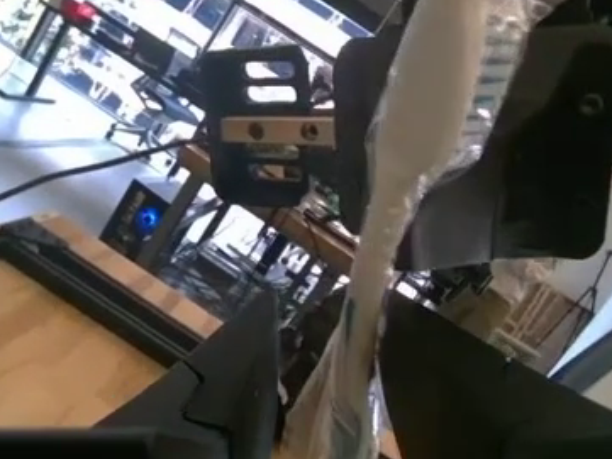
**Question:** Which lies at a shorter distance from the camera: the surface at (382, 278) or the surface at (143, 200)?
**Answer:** The surface at (382, 278).

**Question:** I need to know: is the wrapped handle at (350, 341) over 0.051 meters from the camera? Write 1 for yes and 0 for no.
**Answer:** 1

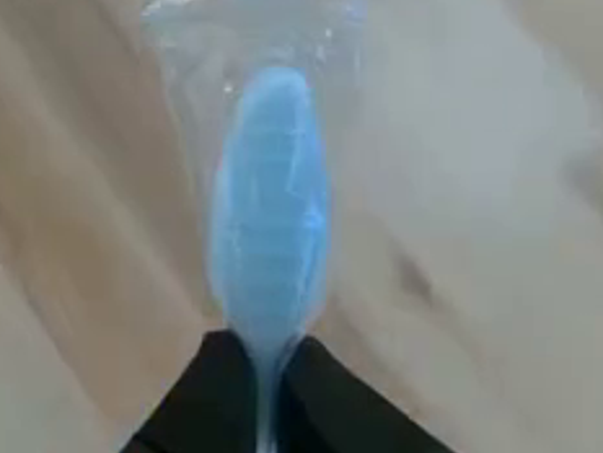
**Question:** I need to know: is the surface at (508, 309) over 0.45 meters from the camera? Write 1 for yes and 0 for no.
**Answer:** 0

